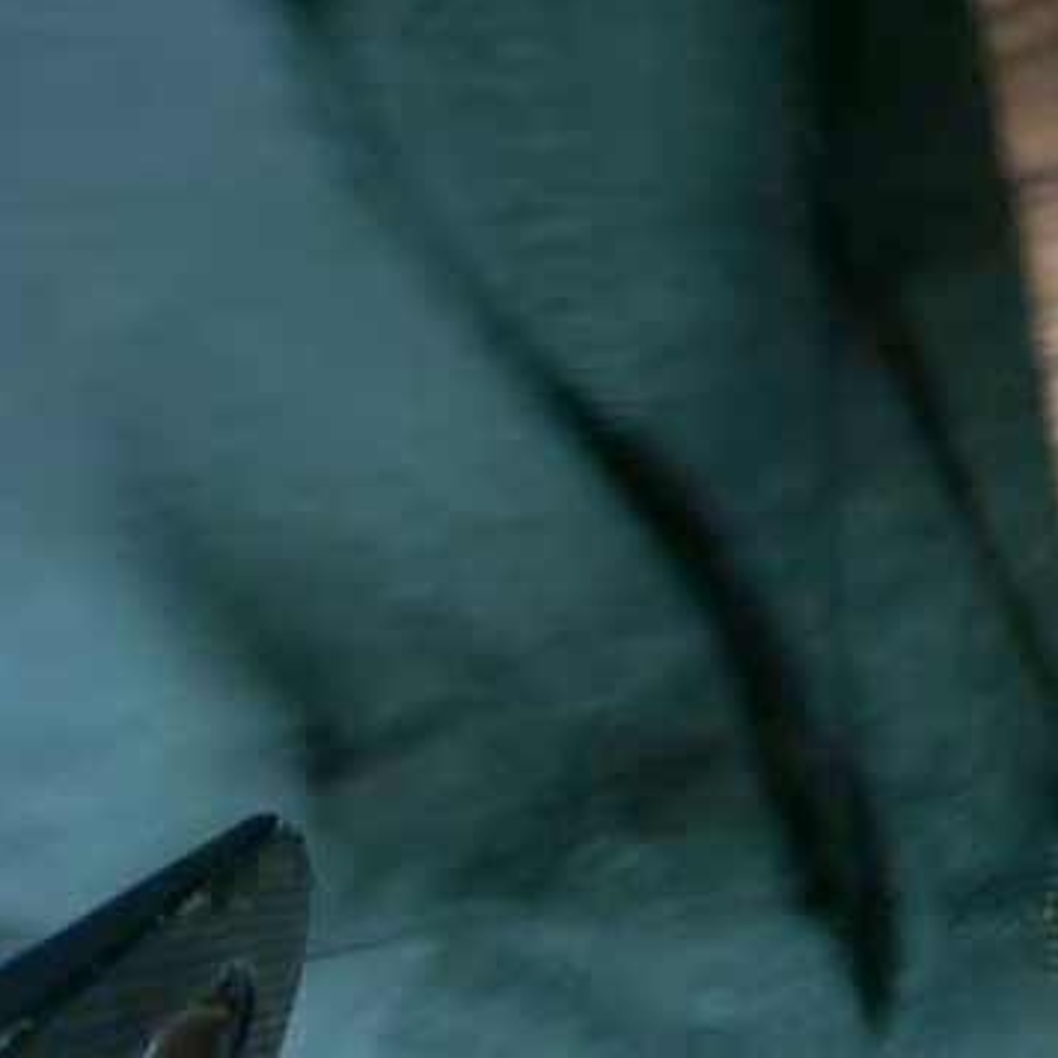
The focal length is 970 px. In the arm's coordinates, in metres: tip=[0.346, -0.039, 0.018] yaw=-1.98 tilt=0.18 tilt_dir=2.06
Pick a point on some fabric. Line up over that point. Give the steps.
Fabric: pixel (260, 286)
Going straight down, the gripper lands at: (700, 705)
Gap right in the picture ≈ -0.044 m
Gap up in the picture ≈ 0.049 m
Picture right, in the arm's axes = (cos(yaw), sin(yaw)) = (cos(-1.98), sin(-1.98)) = (-0.398, -0.917)
Picture up, in the arm's axes = (-sin(yaw), cos(yaw)) = (0.917, -0.398)
Move = gap right * picture right + gap up * picture up = -0.044 * (-0.398, -0.917) + 0.049 * (0.917, -0.398) = (0.062, 0.021) m
New position = tip + move = (0.346, -0.039) + (0.062, 0.021) = (0.408, -0.018) m
Distance to move = sqrt(0.062^2 + 0.021^2) = 0.065 m
Lined up to begin with (within 0.02 m)? 0.065 >= 0.02, so no
